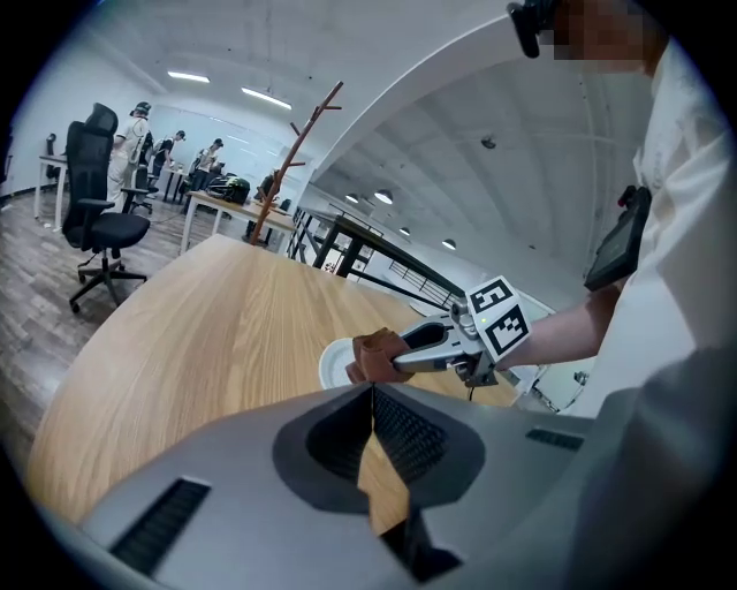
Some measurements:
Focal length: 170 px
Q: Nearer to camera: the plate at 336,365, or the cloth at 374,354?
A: The cloth, it seems.
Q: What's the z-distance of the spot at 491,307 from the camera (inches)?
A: Roughly 7.5 inches.
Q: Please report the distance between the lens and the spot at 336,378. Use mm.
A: The camera is 262 millimeters from the spot at 336,378.
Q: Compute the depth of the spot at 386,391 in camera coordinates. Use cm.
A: Depth: 9.7 centimeters.
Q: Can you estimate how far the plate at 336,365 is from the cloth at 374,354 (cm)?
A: Estimated: 10.1 centimeters.
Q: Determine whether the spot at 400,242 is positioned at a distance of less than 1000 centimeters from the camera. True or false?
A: true
